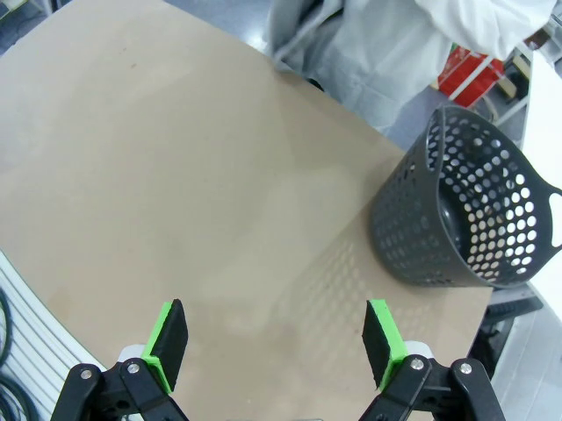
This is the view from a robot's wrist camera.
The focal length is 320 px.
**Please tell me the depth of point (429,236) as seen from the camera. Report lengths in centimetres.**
33.3

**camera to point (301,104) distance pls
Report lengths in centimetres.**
55.1

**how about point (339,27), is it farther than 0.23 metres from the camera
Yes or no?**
yes

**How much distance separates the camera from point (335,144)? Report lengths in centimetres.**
53.9

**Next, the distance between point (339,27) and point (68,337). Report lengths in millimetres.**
735

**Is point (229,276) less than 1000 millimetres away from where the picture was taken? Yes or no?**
yes

